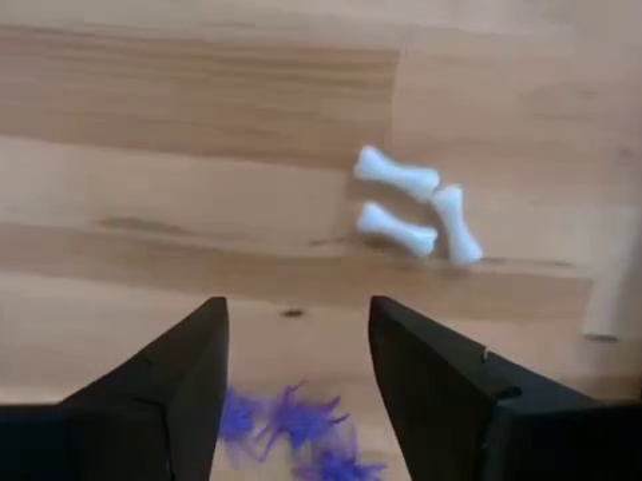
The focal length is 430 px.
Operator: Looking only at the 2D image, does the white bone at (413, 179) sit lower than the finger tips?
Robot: No.
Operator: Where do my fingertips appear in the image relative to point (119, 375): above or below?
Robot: The fingertips appear above point (119, 375) in the image.
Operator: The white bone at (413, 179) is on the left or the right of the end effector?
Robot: Easy: right.
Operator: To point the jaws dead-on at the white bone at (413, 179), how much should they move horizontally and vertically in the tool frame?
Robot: Move 3.7 cm to the right and 2.6 cm up.
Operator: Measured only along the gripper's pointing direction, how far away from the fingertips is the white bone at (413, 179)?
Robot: About 3.8 cm, forward only.
